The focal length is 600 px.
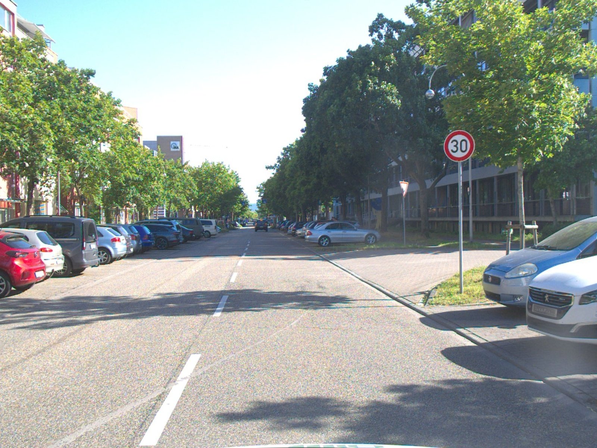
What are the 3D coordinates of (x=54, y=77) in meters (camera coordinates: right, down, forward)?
(-12.68, -7.28, 31.38)

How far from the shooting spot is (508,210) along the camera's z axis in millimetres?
46205

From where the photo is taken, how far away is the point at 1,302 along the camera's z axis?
1308 cm

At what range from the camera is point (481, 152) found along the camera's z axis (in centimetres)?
1374

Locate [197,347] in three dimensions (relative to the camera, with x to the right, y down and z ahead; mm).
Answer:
(-1273, 1481, 7590)

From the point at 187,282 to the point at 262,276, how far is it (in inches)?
91.8

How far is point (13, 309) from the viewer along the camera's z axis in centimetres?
1205

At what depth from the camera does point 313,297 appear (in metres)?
12.8

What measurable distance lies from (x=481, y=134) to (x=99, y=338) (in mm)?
9404

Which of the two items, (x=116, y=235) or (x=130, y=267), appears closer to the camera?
(x=130, y=267)

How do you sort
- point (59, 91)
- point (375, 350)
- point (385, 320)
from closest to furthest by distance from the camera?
point (375, 350)
point (385, 320)
point (59, 91)

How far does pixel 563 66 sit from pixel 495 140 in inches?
80.2

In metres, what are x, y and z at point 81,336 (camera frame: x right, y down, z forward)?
(-3.15, 1.56, 8.78)

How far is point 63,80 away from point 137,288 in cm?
2048

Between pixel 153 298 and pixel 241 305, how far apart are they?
96.0 inches

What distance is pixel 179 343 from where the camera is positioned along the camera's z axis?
8.04 metres

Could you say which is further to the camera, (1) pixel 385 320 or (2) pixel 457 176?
(2) pixel 457 176

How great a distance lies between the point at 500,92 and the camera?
12.8 meters

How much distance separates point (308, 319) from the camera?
9.90m

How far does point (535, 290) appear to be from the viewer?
7.43 meters

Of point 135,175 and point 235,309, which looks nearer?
point 235,309

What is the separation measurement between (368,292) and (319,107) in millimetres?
20088

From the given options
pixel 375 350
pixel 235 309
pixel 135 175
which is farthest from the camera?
pixel 135 175
